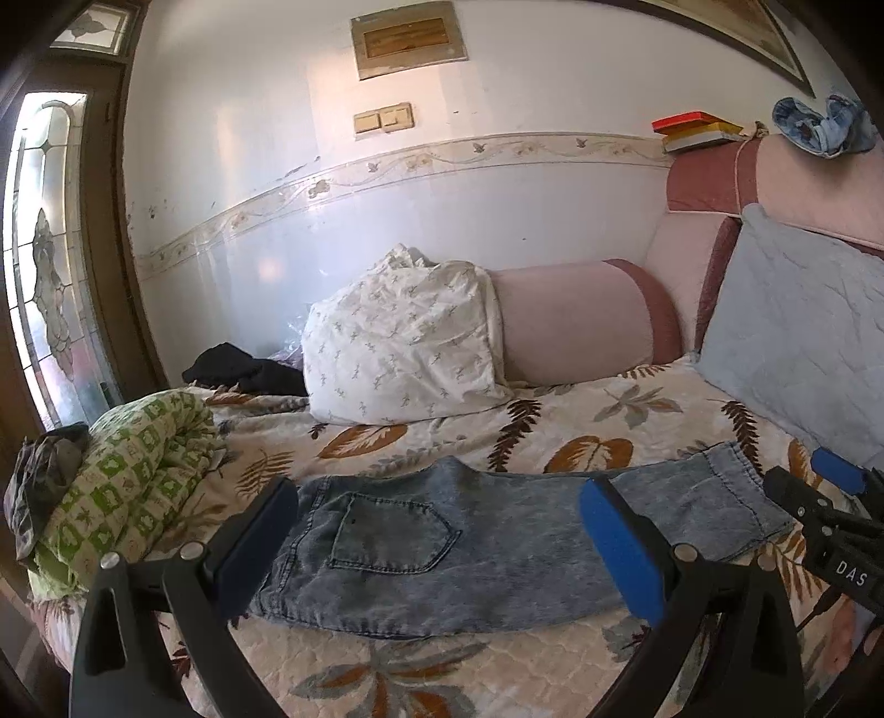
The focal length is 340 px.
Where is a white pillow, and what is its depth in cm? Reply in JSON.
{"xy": [406, 342], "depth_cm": 59.5}
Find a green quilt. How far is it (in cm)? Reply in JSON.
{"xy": [152, 447], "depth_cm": 37.5}
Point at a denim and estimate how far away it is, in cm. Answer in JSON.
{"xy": [449, 547], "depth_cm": 31.4}
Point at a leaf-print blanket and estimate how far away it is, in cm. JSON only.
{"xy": [649, 415], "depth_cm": 47.5}
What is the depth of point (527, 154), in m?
0.751
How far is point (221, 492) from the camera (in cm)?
45.3
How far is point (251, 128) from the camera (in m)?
0.736
